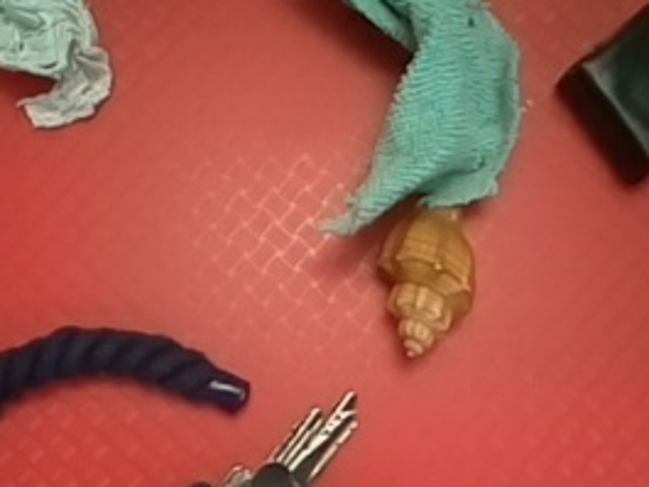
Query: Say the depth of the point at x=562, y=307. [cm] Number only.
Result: 28.6
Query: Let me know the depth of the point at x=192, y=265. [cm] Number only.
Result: 28.6
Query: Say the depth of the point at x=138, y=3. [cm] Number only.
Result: 30.8
